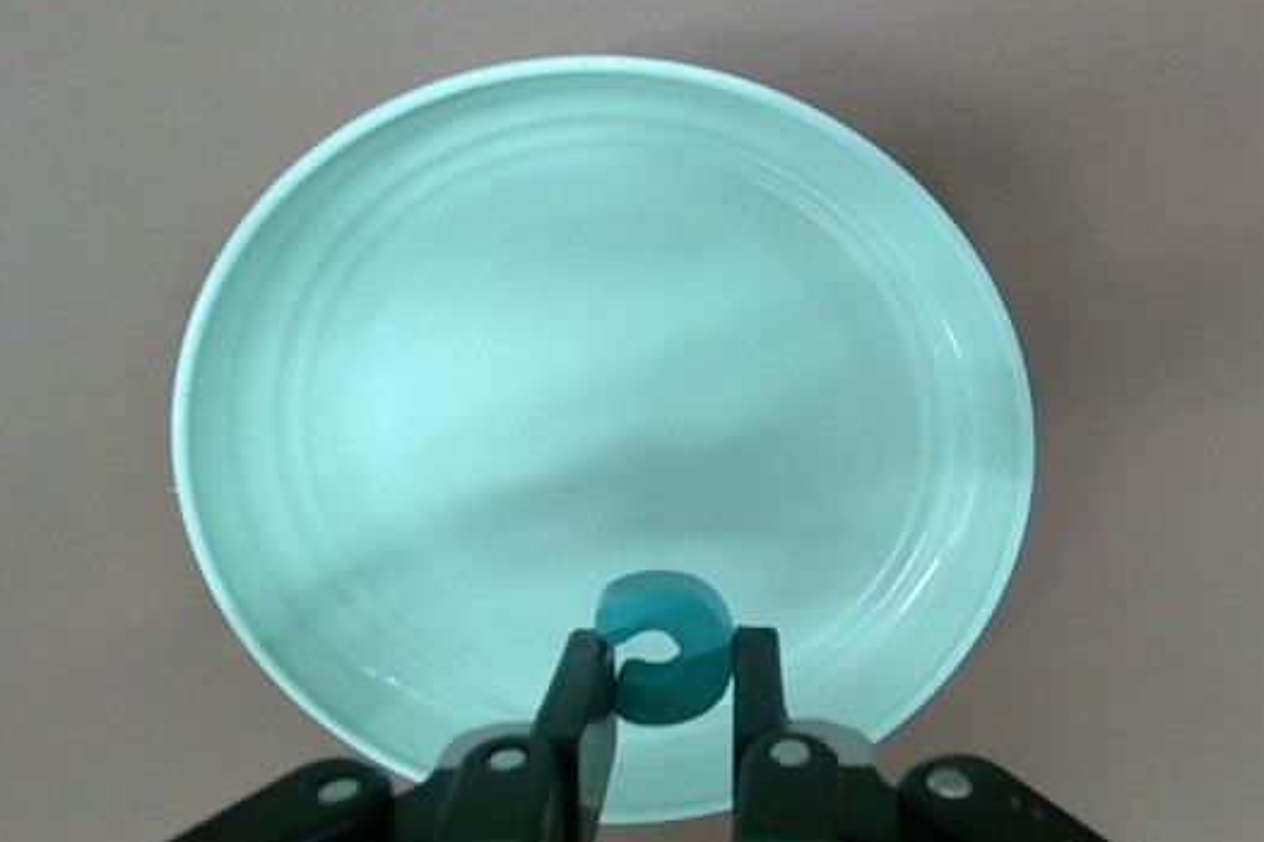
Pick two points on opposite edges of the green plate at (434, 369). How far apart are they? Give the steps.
Actual size ≈ 18.8 cm
Opposite edges: (171, 446), (1024, 371)
Apparent size = √((1024 − 171)² + (446 − 371)²) = 856 px
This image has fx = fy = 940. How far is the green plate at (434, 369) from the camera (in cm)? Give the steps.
Depth = focal length × actual size ÷ apparent size = 940 × 18.8 ÷ 856 = 20.6 cm
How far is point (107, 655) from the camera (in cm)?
25.5
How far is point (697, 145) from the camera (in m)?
0.208
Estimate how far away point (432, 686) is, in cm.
24.0
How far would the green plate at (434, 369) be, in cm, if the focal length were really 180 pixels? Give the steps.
Depth = focal length × actual size ÷ apparent size = 180 × 18.8 ÷ 856 = 4.0 cm
